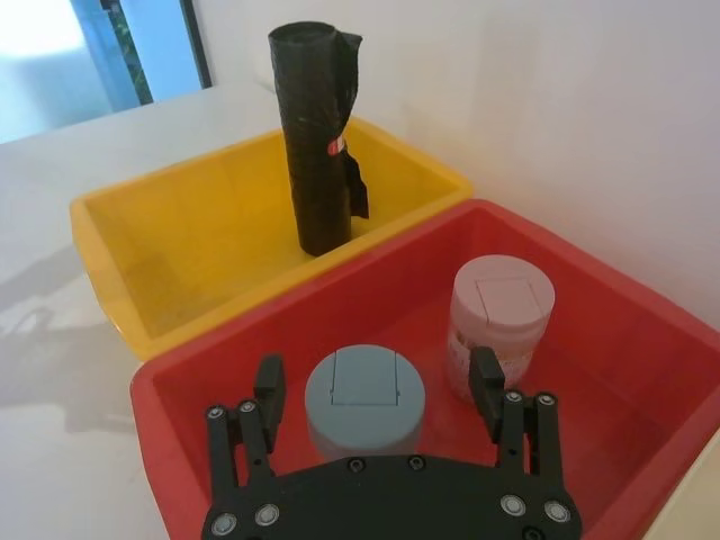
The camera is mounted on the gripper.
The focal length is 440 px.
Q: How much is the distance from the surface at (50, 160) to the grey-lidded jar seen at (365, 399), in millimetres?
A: Around 500 mm, point to point.
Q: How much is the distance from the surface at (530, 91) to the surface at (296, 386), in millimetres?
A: Around 250 mm, point to point.
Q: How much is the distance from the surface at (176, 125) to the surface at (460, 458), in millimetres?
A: Around 505 mm, point to point.
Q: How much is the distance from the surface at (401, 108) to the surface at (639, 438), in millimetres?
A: Around 323 mm, point to point.
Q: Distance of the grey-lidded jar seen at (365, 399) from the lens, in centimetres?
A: Approximately 17.5 cm.
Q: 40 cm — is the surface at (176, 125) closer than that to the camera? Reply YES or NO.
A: NO
